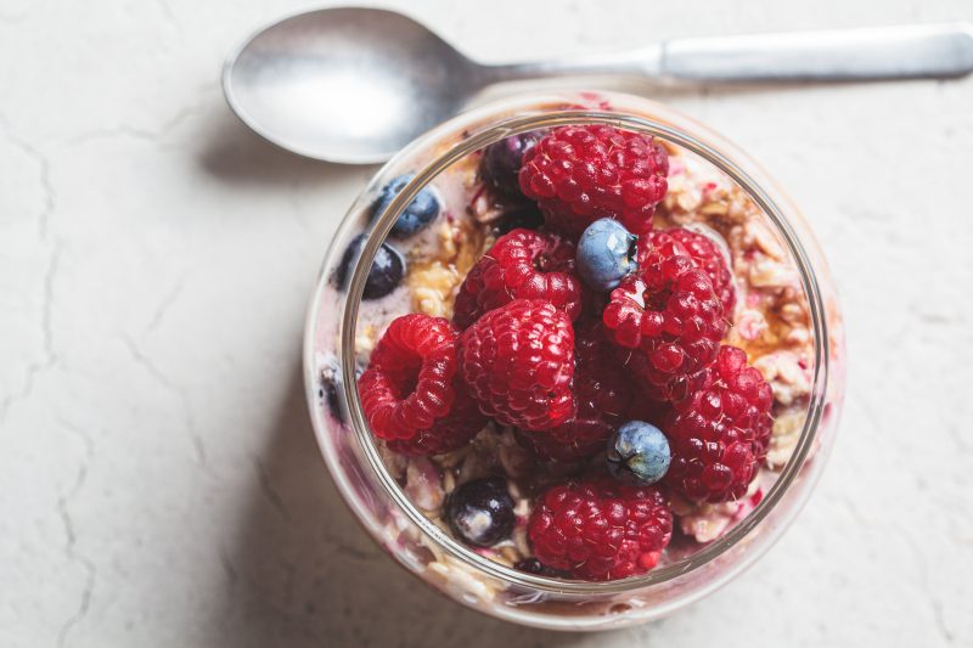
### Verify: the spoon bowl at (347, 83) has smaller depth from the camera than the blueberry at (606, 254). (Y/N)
N

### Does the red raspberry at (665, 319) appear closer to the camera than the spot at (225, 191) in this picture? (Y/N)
Y

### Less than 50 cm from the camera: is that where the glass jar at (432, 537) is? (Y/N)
Y

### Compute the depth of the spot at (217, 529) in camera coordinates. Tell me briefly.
Roughly 27.0 cm from the viewpoint.

